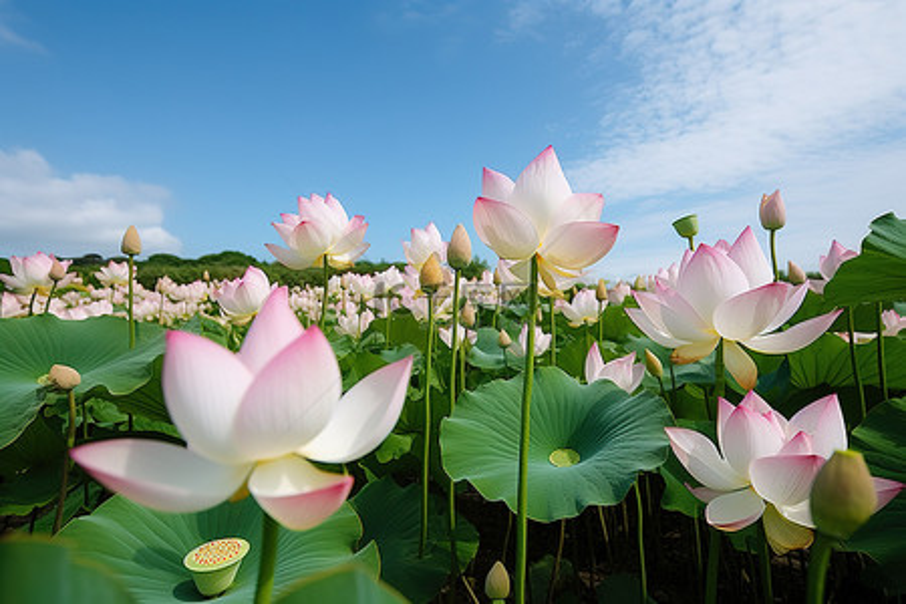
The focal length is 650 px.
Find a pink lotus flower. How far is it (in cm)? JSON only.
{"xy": [254, 425], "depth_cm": 43.8}
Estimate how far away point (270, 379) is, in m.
0.43
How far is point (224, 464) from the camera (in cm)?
45.5
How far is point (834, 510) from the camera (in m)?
0.47
